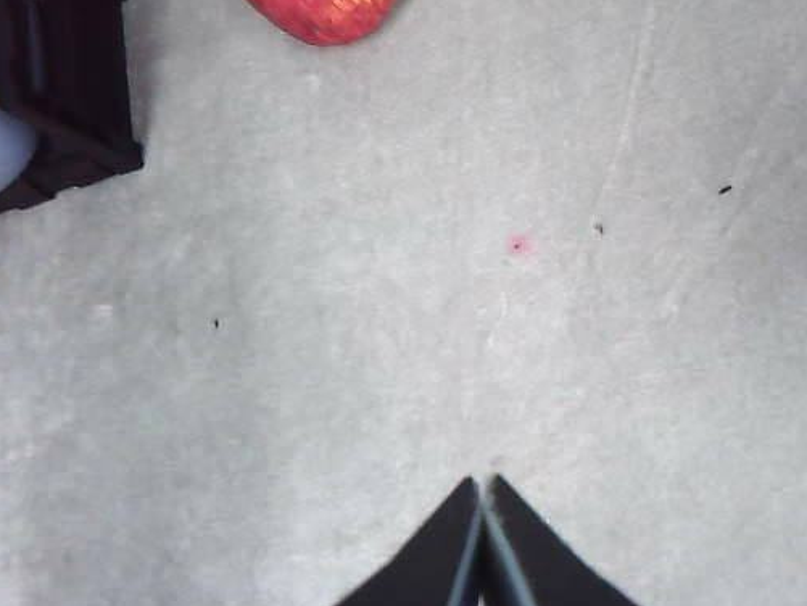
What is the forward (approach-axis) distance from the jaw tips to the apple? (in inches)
9.5 inches.
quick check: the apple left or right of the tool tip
Left.
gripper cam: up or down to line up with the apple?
Up.
